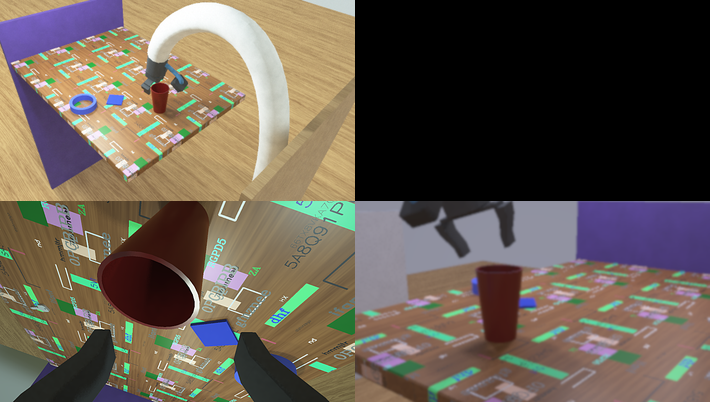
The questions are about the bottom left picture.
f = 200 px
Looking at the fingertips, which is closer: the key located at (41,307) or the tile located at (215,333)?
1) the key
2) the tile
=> 2) the tile
